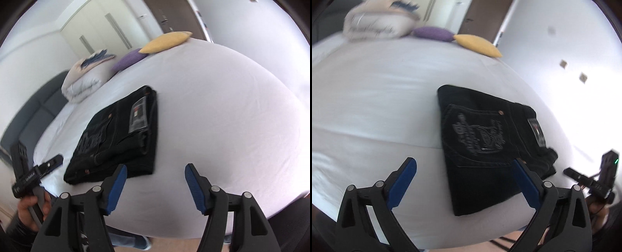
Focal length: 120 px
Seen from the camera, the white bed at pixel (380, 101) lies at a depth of 0.209 m.
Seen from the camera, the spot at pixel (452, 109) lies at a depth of 0.217 m.
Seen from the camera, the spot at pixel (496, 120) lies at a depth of 0.242 m.
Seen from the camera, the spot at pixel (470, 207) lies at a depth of 0.127 m.
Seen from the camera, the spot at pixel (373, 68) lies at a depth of 0.285 m.
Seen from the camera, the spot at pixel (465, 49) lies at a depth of 0.866 m.
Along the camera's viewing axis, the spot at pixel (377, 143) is 0.150 m out.
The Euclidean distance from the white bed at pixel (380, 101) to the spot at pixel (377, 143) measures 0.110 m.
